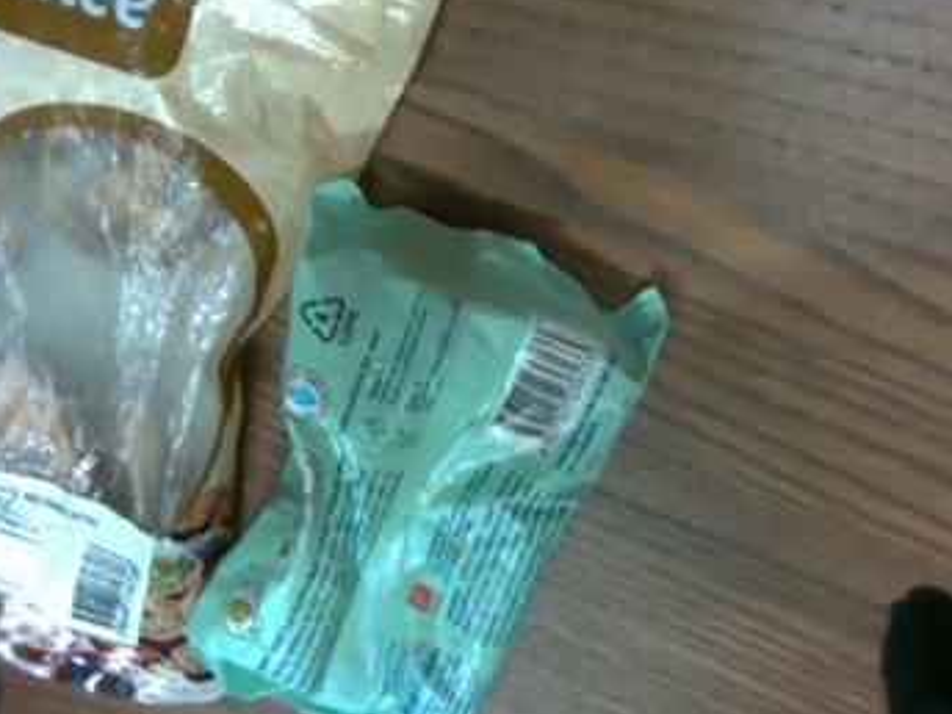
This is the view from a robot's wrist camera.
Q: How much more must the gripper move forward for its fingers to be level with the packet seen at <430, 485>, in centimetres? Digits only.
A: 8.8
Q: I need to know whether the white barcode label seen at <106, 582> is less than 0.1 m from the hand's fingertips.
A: No
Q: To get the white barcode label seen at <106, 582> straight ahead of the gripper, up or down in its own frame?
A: down
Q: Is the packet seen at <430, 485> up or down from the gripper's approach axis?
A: down
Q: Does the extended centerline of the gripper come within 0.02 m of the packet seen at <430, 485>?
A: No
